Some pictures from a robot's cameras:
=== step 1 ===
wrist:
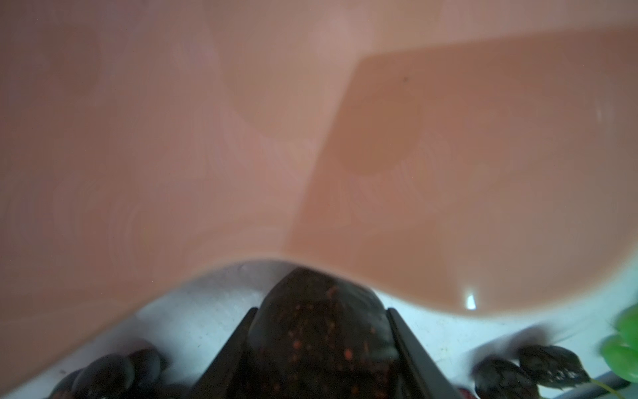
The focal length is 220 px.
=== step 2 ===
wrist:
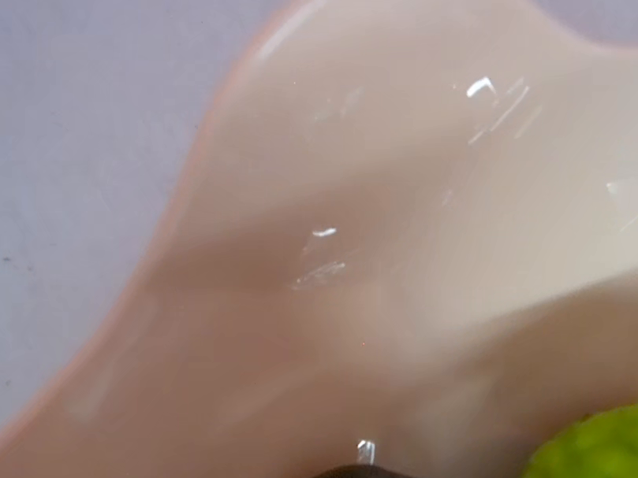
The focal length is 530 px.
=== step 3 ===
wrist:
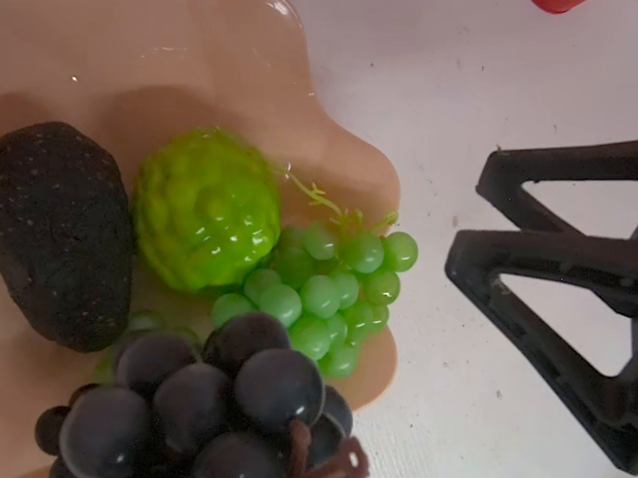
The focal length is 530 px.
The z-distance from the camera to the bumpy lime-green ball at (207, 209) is twenty-three centimetres.
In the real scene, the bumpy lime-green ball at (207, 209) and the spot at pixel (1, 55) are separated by ten centimetres, point to point.
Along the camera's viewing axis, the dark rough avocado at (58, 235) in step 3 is twenty-one centimetres out.
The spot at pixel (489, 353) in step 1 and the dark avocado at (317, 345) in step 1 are fourteen centimetres apart.
